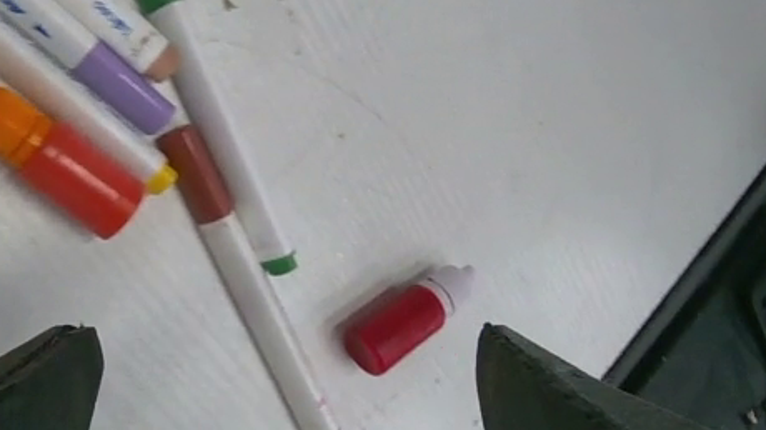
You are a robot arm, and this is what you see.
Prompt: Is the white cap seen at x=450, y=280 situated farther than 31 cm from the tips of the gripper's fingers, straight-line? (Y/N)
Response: N.

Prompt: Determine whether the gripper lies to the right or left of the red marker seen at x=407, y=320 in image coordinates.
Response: Left.

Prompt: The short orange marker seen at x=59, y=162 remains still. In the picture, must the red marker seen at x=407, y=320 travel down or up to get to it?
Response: Up.

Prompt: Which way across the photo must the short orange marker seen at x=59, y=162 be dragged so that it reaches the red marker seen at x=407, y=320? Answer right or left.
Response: Right.

